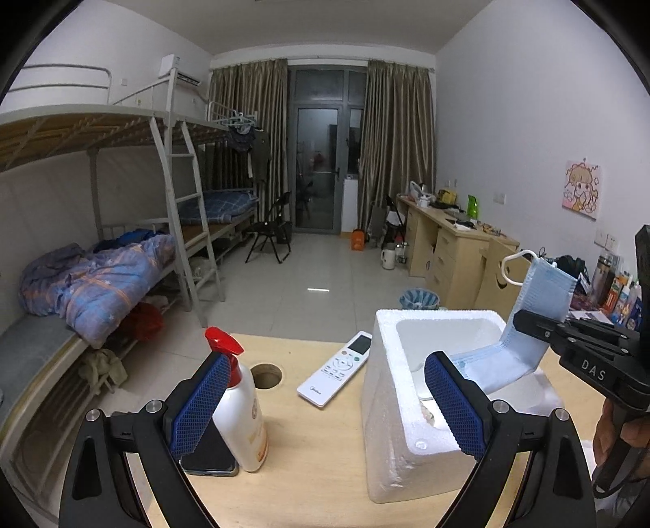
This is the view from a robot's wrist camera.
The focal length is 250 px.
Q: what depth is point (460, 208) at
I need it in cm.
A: Its depth is about 237.5 centimetres.
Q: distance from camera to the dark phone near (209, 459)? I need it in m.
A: I'd estimate 0.226 metres.
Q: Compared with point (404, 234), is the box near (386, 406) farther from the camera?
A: no
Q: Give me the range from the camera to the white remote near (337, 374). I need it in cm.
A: 37.1 centimetres, roughly.
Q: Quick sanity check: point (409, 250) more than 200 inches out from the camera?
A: no
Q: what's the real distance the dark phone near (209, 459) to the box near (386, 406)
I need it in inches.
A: They're about 8.9 inches apart.
